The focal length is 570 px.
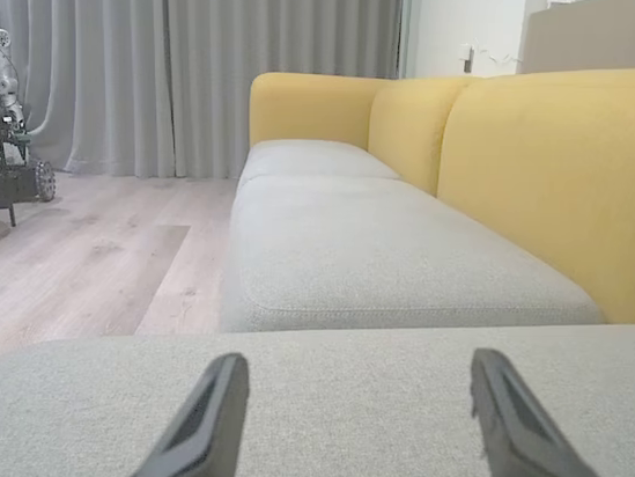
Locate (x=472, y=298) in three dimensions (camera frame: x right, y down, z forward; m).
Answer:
(0.223, 0.085, 0.798)

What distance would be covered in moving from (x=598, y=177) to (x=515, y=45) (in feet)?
4.27

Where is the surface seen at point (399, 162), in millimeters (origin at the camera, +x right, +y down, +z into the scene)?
(328, -295, 2280)

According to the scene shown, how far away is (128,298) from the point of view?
173.5 cm

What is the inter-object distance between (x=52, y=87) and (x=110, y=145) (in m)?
0.49

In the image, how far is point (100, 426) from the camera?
0.40m

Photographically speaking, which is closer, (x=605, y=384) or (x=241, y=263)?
(x=605, y=384)

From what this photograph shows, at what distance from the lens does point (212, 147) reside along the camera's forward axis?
4077 millimetres

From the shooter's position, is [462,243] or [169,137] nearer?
[462,243]

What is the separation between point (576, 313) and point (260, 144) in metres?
2.38

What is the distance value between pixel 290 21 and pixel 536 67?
2327 mm

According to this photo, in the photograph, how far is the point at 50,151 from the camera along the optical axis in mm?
3991

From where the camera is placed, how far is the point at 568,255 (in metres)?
1.00

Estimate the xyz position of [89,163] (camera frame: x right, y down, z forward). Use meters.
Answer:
(-1.534, -0.492, 4.025)

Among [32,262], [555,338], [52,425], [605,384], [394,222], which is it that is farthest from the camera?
[32,262]

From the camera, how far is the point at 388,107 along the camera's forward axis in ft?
8.66

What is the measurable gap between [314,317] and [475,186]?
907mm

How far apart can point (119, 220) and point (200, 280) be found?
98.9 cm

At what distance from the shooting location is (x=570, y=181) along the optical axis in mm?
1021

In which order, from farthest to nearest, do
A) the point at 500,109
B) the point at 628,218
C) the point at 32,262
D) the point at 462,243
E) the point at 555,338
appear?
the point at 32,262 → the point at 500,109 → the point at 462,243 → the point at 628,218 → the point at 555,338

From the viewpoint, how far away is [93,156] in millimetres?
4017

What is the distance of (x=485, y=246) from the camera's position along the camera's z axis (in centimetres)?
100.2

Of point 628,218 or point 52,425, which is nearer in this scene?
point 52,425
